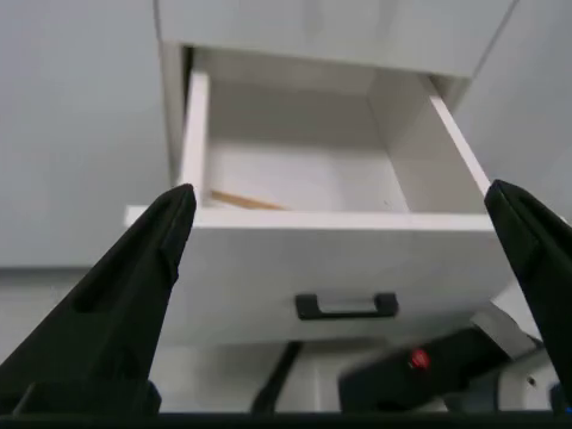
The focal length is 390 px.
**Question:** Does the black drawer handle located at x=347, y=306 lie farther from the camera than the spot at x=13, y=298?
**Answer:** nope

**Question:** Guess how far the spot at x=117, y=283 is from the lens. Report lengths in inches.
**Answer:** Roughly 3.7 in.

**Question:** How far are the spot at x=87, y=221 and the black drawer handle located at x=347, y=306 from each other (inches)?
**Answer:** Roughly 16.6 in in a straight line.

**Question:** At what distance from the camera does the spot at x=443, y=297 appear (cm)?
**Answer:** That's 43.0 cm.

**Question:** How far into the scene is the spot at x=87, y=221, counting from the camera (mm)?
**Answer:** I'd say 609 mm.

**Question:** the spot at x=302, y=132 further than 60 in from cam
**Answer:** nope

